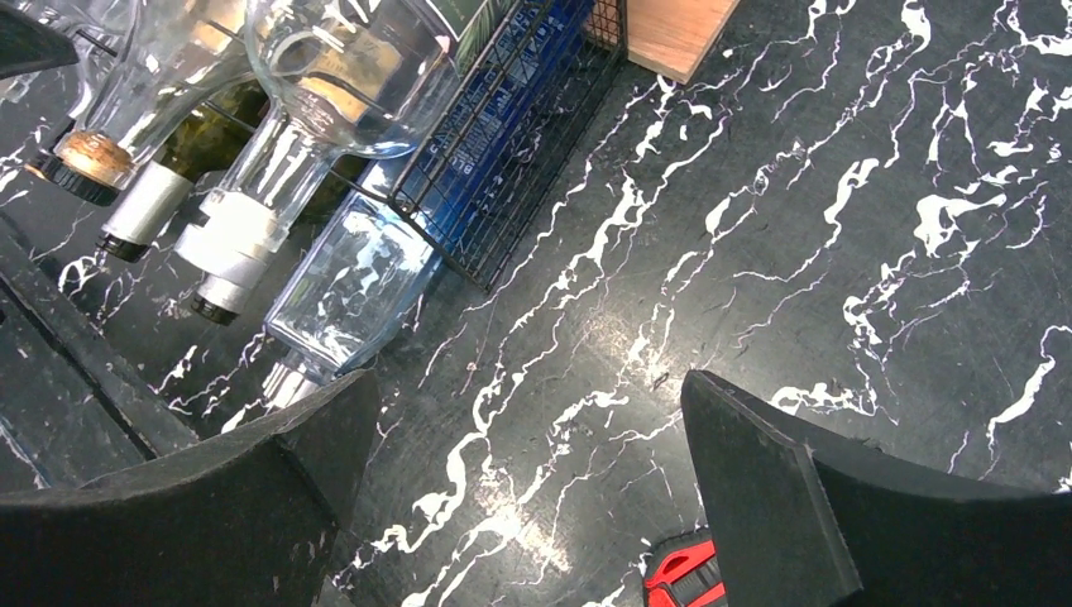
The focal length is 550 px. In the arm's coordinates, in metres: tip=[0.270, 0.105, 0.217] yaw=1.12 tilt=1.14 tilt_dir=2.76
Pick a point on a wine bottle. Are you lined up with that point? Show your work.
Wine bottle: at (206, 142)
Going straight down, the gripper lands at: (585, 422)
Offset right in the picture ~ -0.245 m
Offset up in the picture ~ 0.188 m
Picture right, in the arm's axes = (cos(yaw), sin(yaw)) = (cos(1.12), sin(1.12)) = (0.436, 0.900)
Picture up, in the arm's axes = (-sin(yaw), cos(yaw)) = (-0.900, 0.436)
Move = offset right * picture right + offset up * picture up = -0.245 * (0.436, 0.900) + 0.188 * (-0.900, 0.436) = (-0.276, -0.139) m
New position = tip + move = (0.270, 0.105) + (-0.276, -0.139) = (-0.006, -0.034) m
Distance to move = sqrt((-0.276)**2 + (-0.139)**2) = 0.309 m
Lined up (within 0.02 m)? 0.309 >= 0.02, so no
